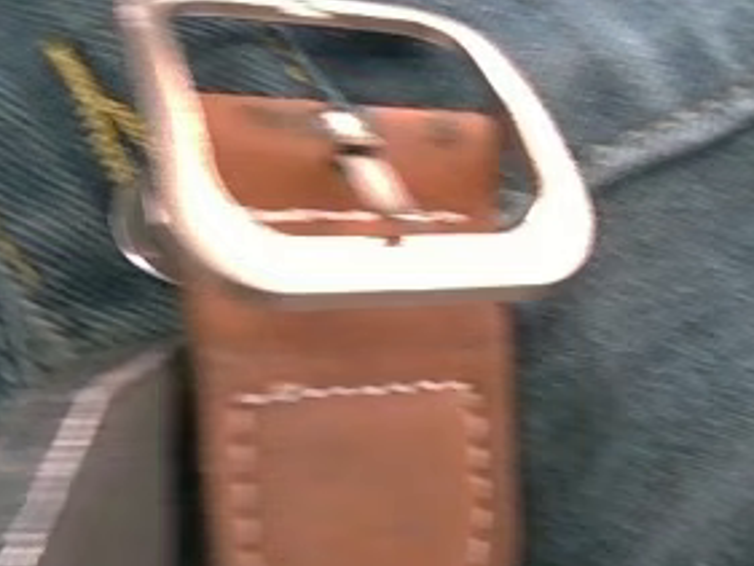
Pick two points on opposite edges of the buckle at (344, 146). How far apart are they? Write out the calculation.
True size ≈ 4.4 cm
Edges: (148, 146), (564, 146)
Size in the image = 564 - 148 = 416 px
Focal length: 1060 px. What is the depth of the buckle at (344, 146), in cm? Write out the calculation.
Depth = focal length * true size / size in the image = 1060 * 4.4 / 416 = 11.2 cm
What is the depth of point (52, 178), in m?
0.11
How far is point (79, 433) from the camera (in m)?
0.08
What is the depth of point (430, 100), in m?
0.13
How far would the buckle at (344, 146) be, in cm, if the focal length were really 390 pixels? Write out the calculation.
Depth = focal length * true size / size in the image = 390 * 4.4 / 416 = 4.1 cm
